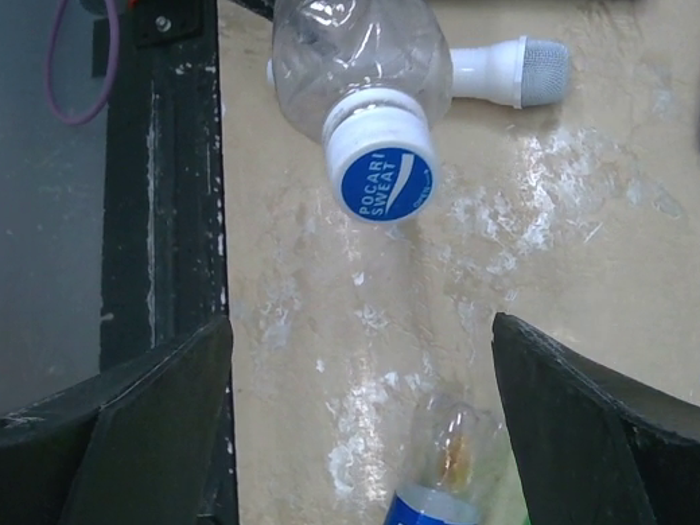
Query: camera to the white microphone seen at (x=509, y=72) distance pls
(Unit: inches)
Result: About 14.2 in.
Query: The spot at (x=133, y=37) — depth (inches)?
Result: About 19.8 in.
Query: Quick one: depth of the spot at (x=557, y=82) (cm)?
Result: About 35.6 cm.
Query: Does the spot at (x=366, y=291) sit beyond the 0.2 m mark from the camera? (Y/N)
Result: Y.
